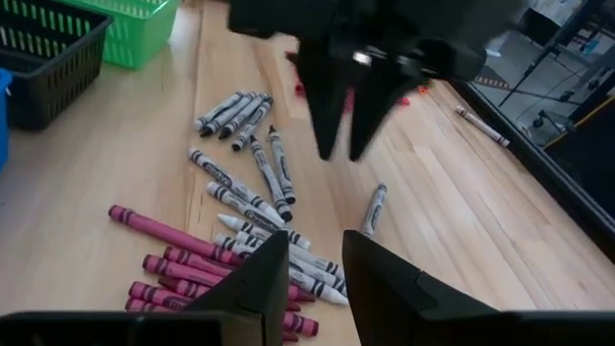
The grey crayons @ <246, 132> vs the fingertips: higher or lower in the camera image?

higher

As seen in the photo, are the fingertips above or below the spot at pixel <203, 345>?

above

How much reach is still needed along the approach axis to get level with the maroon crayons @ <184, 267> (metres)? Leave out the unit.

0.061

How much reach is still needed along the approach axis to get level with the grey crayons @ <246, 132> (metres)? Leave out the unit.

0.184

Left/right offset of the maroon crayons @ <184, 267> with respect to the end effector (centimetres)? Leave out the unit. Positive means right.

-6.9

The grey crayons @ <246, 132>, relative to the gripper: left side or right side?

left

